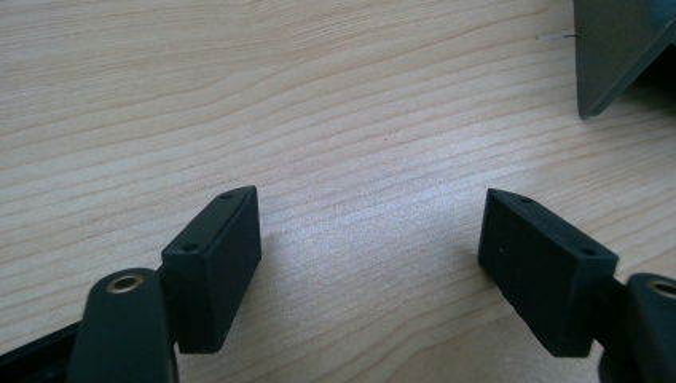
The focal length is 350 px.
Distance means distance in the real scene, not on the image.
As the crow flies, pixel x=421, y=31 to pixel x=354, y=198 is 0.093 m.
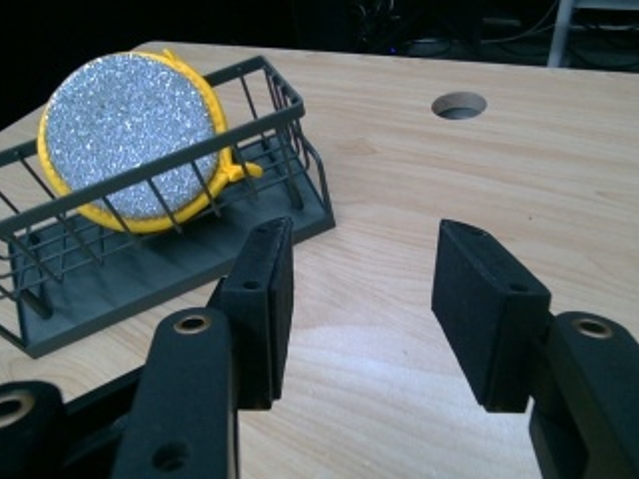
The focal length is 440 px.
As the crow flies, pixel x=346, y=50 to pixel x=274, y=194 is 1.540 m.
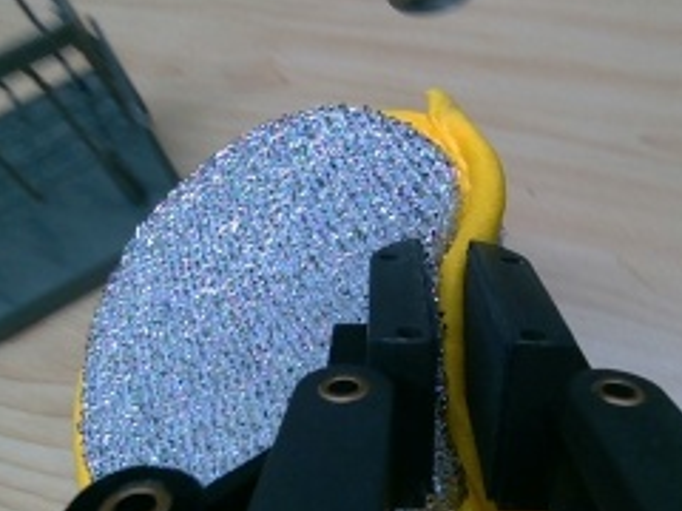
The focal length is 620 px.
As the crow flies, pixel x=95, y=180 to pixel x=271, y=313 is 0.185 m.
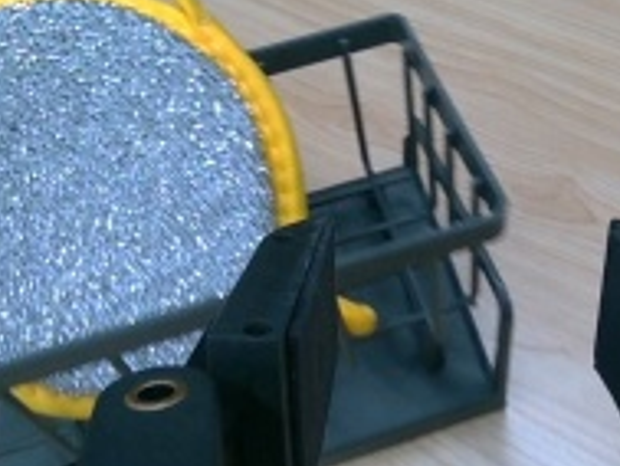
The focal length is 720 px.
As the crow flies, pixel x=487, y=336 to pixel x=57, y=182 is 0.154 m.
